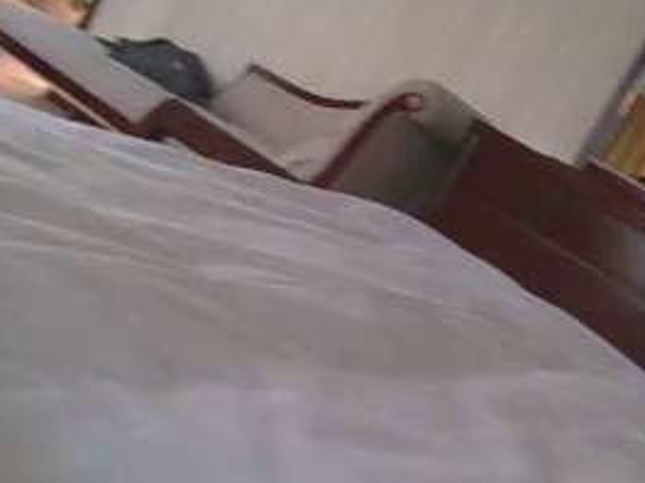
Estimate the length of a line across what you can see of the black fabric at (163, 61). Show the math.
Physical size: about 41.5 cm
Edge pixels: (123, 39), (213, 89)
Size in pixels = sqrt((213 - 123)^2 + (89 - 39)^2) = 103 px
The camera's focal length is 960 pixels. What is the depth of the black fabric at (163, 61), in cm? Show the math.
Distance = focal length * physical size / size in pixels = 960 * 41.5 / 103 = 386.8 cm
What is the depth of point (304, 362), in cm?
55.5
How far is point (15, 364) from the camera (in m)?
0.375
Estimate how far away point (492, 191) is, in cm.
307.3
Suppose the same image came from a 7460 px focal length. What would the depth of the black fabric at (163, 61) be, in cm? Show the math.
Distance = focal length * physical size / size in pixels = 7460 * 41.5 / 103 = 3005.7 cm
